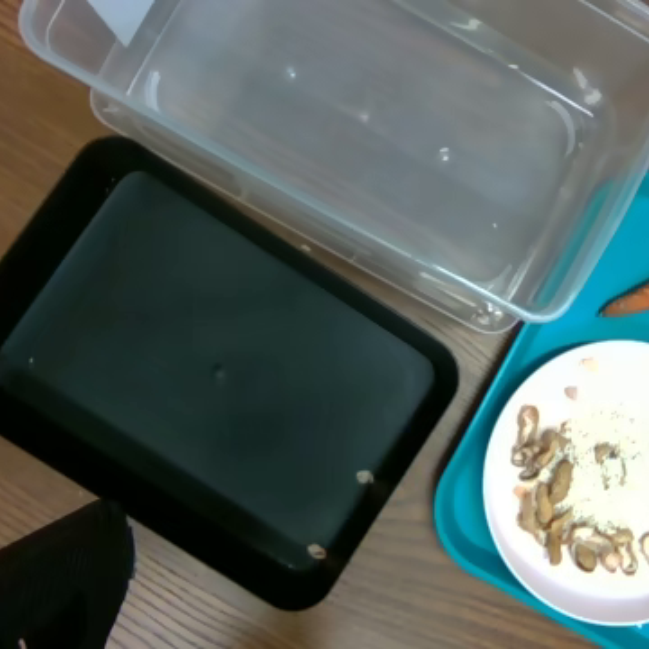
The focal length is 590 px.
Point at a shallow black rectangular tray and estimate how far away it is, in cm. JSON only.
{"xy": [161, 350], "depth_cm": 38.0}
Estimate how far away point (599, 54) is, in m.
0.358
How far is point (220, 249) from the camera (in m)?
0.387
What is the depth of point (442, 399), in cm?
39.2
